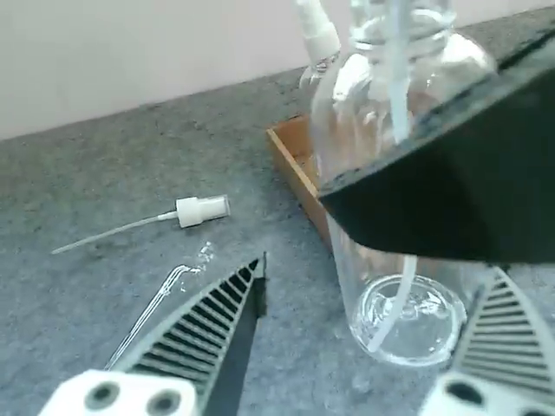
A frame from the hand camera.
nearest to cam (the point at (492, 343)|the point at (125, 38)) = point at (492, 343)
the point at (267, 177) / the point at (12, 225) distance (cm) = 24.4
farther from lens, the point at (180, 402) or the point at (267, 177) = point at (267, 177)
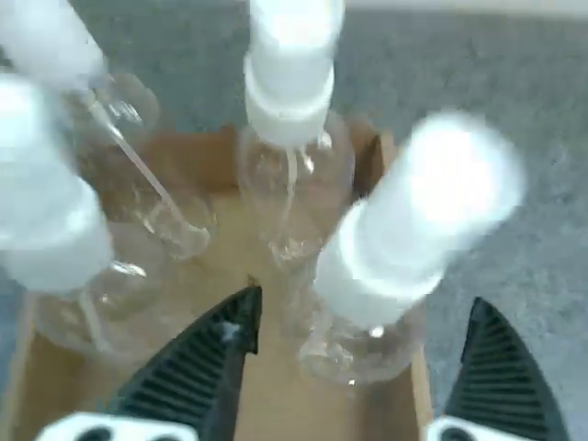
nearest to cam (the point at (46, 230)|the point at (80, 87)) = point at (46, 230)
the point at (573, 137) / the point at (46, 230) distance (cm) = 26.2
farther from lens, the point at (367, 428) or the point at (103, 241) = point at (367, 428)
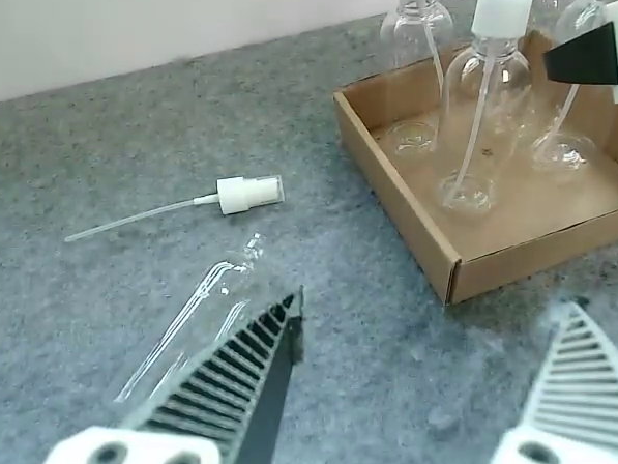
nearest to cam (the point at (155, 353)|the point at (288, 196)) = point at (155, 353)
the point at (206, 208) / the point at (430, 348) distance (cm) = 16.8
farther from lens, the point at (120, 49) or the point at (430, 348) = point at (120, 49)
